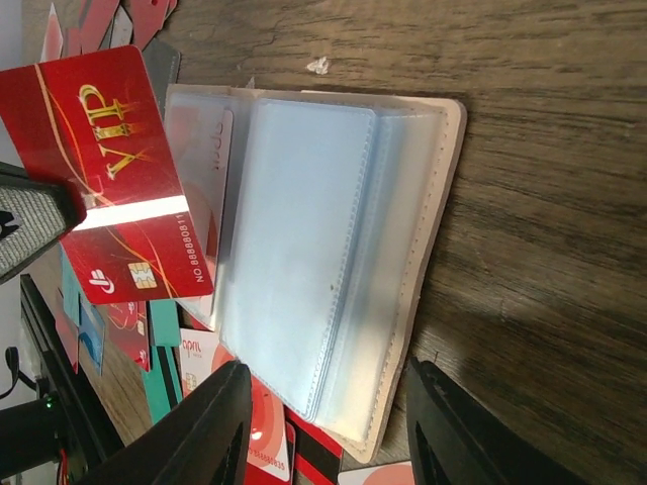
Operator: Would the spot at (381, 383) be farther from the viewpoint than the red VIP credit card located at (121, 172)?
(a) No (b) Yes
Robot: a
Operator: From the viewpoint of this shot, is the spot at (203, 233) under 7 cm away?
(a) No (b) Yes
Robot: a
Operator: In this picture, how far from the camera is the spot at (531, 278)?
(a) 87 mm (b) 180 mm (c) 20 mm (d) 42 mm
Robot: a
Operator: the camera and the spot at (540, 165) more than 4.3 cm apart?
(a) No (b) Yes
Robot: b
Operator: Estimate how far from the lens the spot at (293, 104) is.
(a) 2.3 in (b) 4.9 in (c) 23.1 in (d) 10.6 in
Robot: b
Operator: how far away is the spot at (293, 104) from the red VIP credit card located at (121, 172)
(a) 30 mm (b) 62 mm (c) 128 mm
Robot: b
